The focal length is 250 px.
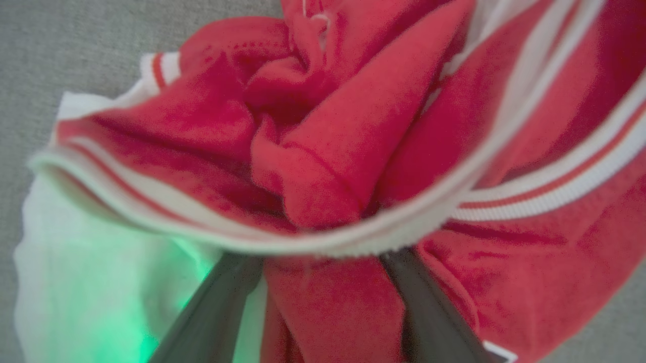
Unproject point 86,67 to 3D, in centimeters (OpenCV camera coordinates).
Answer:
(-10.0, -4.6, 10.1)

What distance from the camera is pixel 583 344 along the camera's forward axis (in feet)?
0.374

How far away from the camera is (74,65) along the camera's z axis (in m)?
0.101

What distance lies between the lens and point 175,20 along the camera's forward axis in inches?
4.13

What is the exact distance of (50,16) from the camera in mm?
105

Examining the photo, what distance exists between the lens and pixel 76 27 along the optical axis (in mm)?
104

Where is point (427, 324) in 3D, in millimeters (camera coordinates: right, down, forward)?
(27, 38, 61)

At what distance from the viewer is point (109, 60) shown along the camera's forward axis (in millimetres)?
102

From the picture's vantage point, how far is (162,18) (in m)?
0.105

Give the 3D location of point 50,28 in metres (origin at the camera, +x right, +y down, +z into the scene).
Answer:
(-0.123, -0.067, 0.105)

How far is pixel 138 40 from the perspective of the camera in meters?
0.104

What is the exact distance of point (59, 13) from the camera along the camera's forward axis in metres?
0.105
